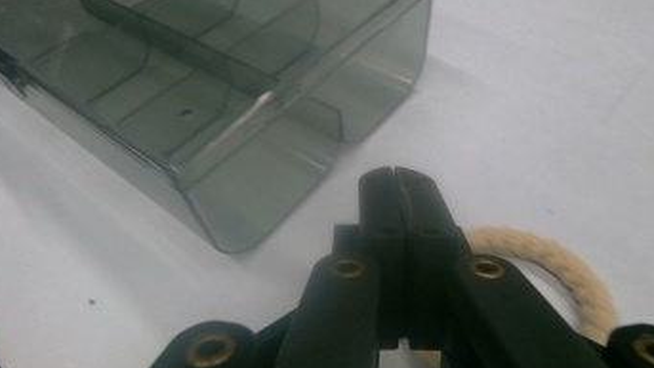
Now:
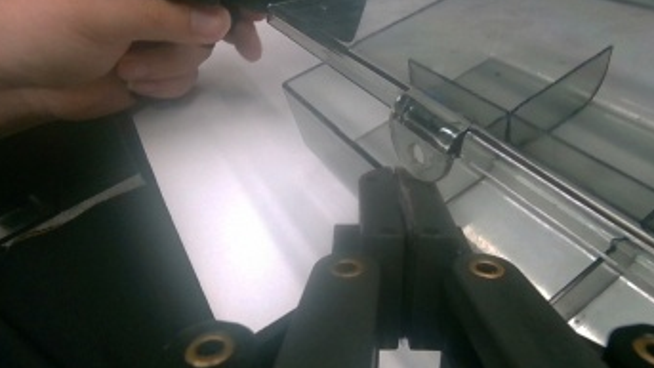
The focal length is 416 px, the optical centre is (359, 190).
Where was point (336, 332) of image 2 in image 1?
on the gripper
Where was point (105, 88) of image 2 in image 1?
out of view
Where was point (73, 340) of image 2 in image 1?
out of view
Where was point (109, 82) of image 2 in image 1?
out of view
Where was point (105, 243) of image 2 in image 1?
out of view
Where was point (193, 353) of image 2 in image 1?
on the gripper
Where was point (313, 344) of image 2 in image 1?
on the gripper
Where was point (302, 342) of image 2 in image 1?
on the gripper
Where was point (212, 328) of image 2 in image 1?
on the gripper
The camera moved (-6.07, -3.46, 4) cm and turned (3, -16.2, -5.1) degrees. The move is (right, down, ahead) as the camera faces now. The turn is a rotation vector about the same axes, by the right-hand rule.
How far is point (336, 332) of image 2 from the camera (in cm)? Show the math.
In image 1: it moves with the camera, so can't triangulate
Depth by eye ≈ 5.7 cm
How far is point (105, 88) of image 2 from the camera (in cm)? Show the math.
In image 1: out of view, so can't triangulate
Depth by eye ≈ 23.2 cm
